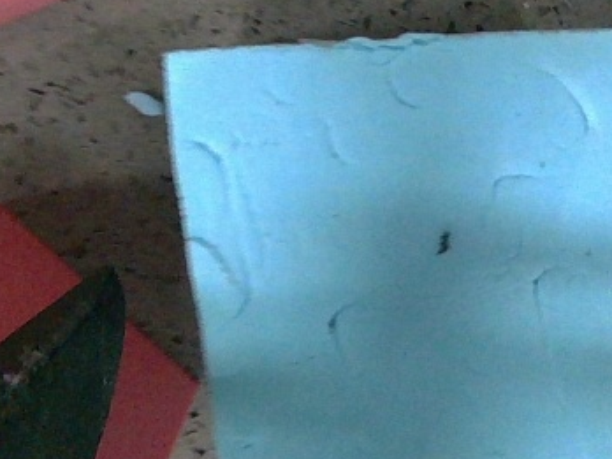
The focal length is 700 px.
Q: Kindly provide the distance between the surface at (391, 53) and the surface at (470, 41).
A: approx 10 mm
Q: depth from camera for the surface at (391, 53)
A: Roughly 85 mm.
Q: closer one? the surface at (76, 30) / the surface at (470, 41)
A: Going with the surface at (470, 41).
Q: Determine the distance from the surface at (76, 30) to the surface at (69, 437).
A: 84 mm or so.
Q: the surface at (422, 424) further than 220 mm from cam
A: No
